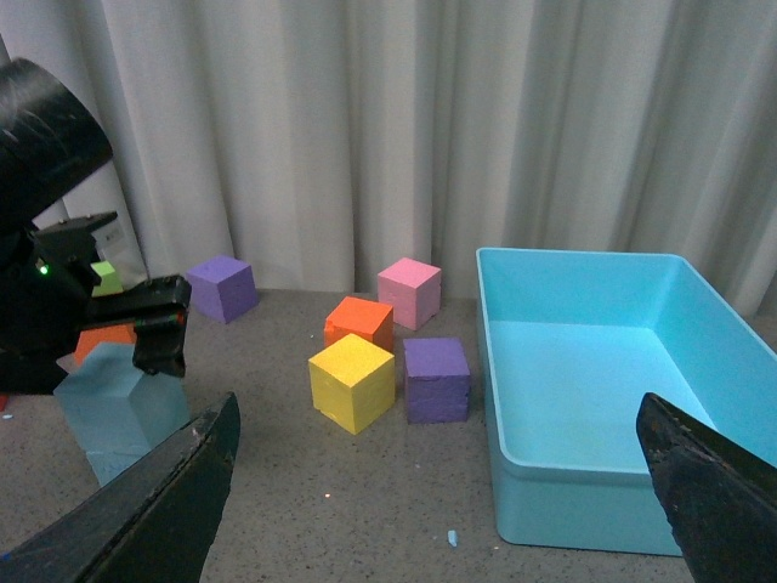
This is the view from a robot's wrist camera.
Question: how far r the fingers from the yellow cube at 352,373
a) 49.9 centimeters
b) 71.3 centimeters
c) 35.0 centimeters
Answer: c

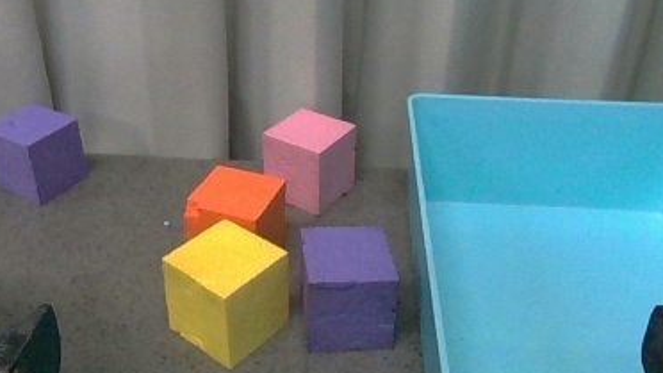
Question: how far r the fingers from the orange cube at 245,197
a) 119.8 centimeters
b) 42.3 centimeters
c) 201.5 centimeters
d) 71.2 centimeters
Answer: b

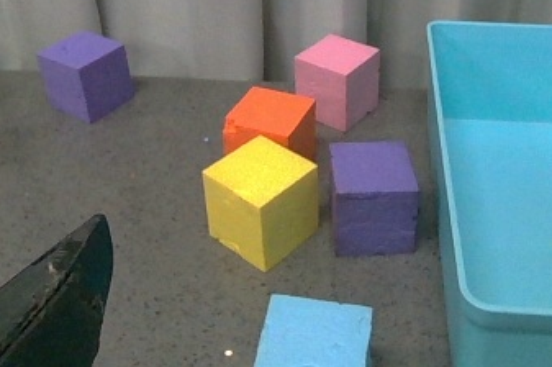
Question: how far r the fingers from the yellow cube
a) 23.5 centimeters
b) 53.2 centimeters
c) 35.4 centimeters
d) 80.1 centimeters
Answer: c

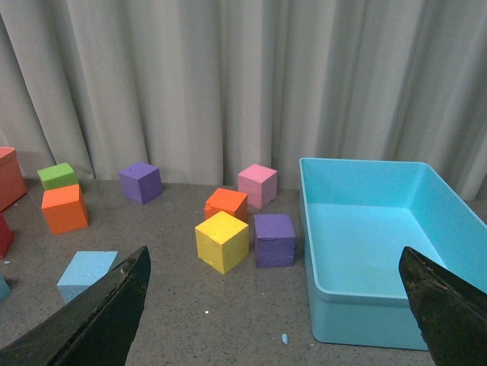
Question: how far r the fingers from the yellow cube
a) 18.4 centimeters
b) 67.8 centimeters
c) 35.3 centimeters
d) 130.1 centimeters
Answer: c

